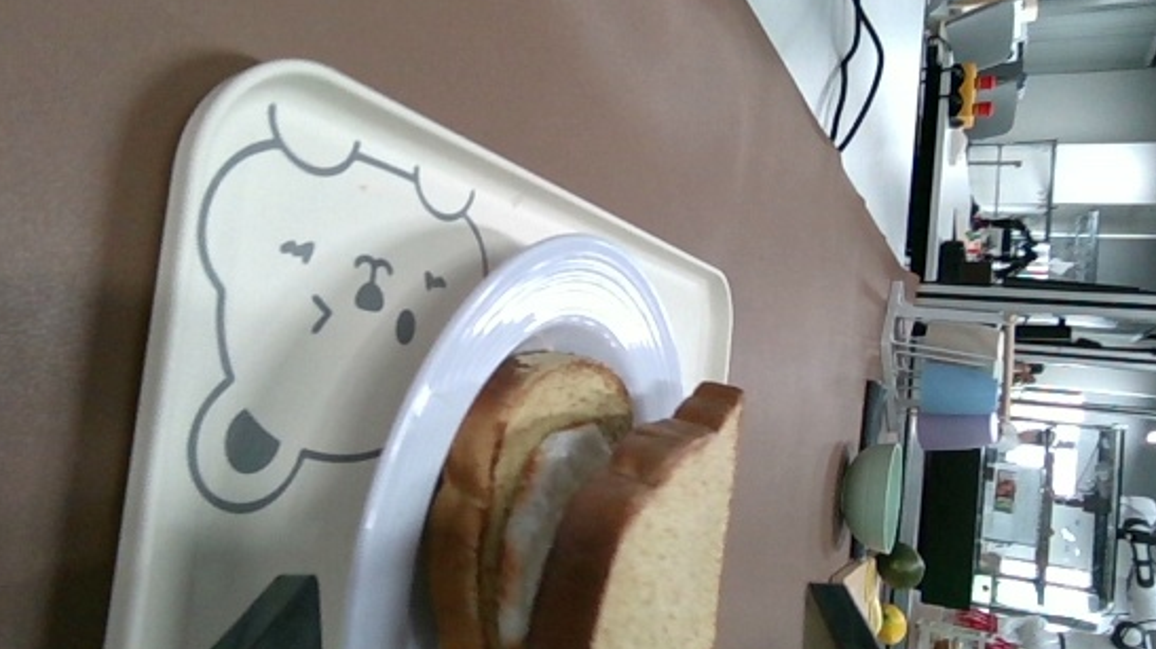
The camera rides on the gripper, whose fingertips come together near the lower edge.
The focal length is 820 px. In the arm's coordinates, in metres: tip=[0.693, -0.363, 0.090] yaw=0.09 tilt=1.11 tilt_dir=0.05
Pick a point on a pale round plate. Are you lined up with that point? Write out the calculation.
Pale round plate: pixel (573, 294)
Where the gripper would land, going straight down: (351, 573)
Gap right in the picture ≈ 0.114 m
Gap up in the picture ≈ 0.054 m
Picture right, in the arm's axes = (cos(yaw), sin(yaw)) = (cos(0.09), sin(0.09)) = (0.996, 0.090)
Picture up, in the arm's axes = (-sin(yaw), cos(yaw)) = (-0.090, 0.996)
Move = gap right × picture right + gap up × picture up = 0.114 × (0.996, 0.090) + 0.054 × (-0.090, 0.996) = (0.109, 0.064) m
New position = tip + move = (0.693, -0.363) + (0.109, 0.064) = (0.802, -0.299) m
Distance to move = √(0.109² + 0.064²) = 0.126 m
Lined up (within 0.02 m)? 0.126 ≥ 0.02, so no
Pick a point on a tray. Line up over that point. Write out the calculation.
Tray: pixel (334, 229)
Where the gripper would land, going straight down: (351, 573)
Gap right in the picture ≈ 0.034 m (as if seen from straight overhead; perspective puts the point's pixel left of the landing spot)
Gap up in the picture ≈ 0.078 m
Picture right, in the arm's axes = (cos(yaw), sin(yaw)) = (cos(0.09), sin(0.09)) = (0.996, 0.090)
Picture up, in the arm's axes = (-sin(yaw), cos(yaw)) = (-0.090, 0.996)
Move = gap right × picture right + gap up × picture up = 0.034 × (0.996, 0.090) + 0.078 × (-0.090, 0.996) = (0.027, 0.081) m
New position = tip + move = (0.693, -0.363) + (0.027, 0.081) = (0.720, -0.282) m
Distance to move = √(0.027² + 0.081²) = 0.085 m
Lined up already (within 0.02 m)? 0.085 ≥ 0.02, so no
